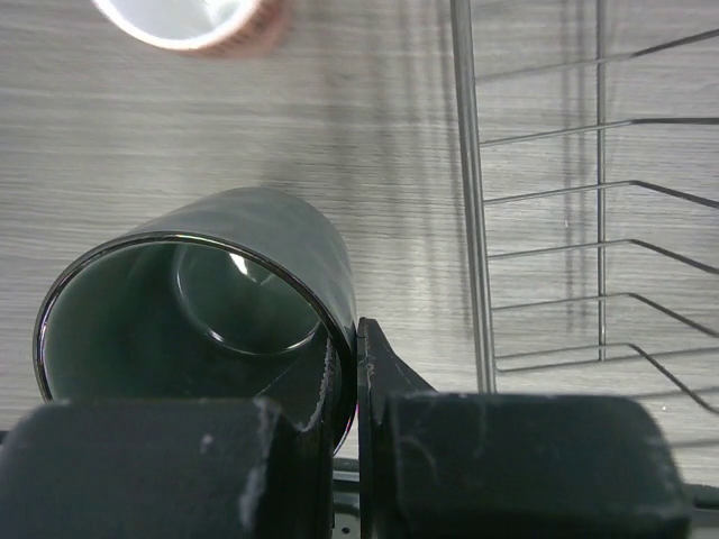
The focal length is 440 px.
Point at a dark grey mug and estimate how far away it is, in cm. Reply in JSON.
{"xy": [223, 298], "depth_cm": 18.5}
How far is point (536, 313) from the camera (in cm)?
26.7
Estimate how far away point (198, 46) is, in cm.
15.2
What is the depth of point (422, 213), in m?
0.253
